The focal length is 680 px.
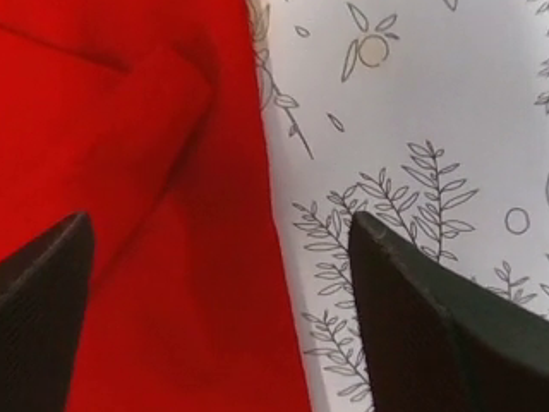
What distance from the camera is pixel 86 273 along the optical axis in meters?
0.14

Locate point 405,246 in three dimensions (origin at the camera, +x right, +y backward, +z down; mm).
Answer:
(23, -125, 7)

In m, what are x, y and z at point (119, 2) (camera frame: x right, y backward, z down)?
(-0.040, -0.169, -0.053)

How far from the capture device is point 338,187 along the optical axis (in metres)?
0.18

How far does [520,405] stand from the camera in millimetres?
67

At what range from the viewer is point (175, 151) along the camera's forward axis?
0.565ft

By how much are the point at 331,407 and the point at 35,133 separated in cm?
11.1

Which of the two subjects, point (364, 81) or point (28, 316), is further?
point (364, 81)

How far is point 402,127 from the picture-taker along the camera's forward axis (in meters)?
0.17

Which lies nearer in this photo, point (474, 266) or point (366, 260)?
point (366, 260)

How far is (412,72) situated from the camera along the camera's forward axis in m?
0.17

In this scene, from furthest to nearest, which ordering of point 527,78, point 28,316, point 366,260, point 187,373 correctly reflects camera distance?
1. point 187,373
2. point 527,78
3. point 366,260
4. point 28,316

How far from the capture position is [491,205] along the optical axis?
0.17 m

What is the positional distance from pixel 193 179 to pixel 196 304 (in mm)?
35

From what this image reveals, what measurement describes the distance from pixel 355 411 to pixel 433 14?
0.11 meters

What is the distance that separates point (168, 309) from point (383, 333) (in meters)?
0.08

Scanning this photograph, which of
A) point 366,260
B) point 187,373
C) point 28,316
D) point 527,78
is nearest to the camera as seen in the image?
point 28,316

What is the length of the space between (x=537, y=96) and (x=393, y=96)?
3.4 cm

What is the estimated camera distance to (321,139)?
0.18 m

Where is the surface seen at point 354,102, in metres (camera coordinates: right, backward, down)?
(0.020, -0.173, -0.027)

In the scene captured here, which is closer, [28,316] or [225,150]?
[28,316]

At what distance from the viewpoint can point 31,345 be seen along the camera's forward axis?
10.4 cm
